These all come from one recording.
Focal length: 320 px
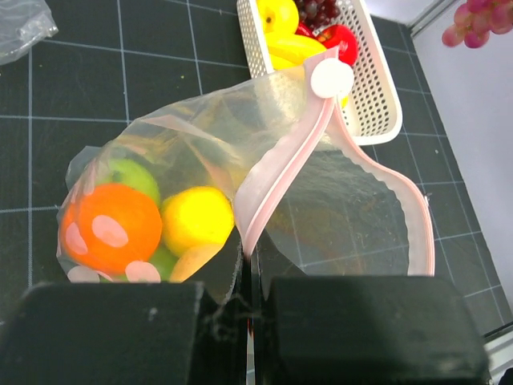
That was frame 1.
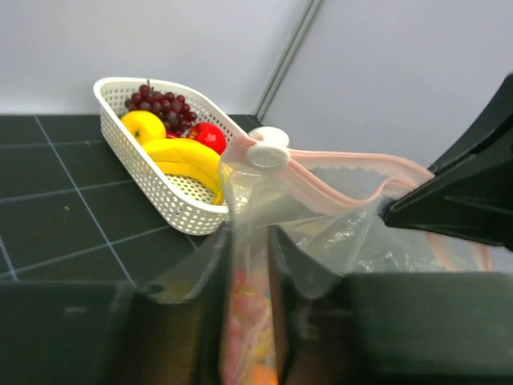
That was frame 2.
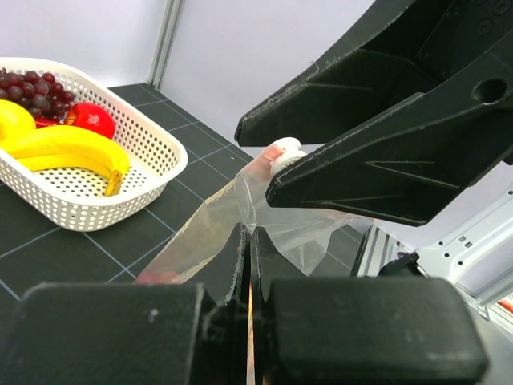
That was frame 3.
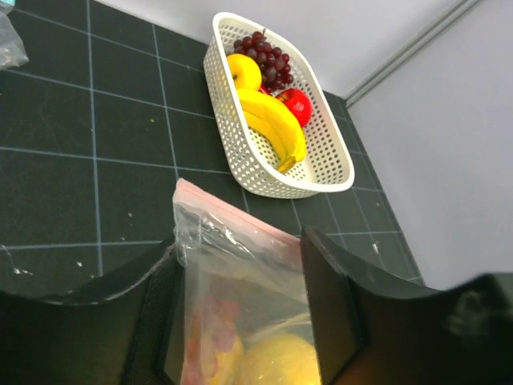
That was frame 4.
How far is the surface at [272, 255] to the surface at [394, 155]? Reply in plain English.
Roughly 788 mm.
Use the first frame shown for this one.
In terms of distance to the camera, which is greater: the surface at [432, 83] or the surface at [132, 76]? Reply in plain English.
The surface at [432, 83], it's more distant.
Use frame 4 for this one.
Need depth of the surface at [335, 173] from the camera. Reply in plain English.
Roughly 575 mm.
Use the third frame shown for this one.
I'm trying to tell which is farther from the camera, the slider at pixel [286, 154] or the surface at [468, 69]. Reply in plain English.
The slider at pixel [286, 154] is the more distant one.
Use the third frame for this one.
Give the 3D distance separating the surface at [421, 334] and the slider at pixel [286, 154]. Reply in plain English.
Approximately 112 mm.
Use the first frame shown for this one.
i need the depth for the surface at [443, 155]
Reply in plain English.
Somewhere near 671 mm.
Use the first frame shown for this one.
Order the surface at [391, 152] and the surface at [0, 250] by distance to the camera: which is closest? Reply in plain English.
Going with the surface at [0, 250].
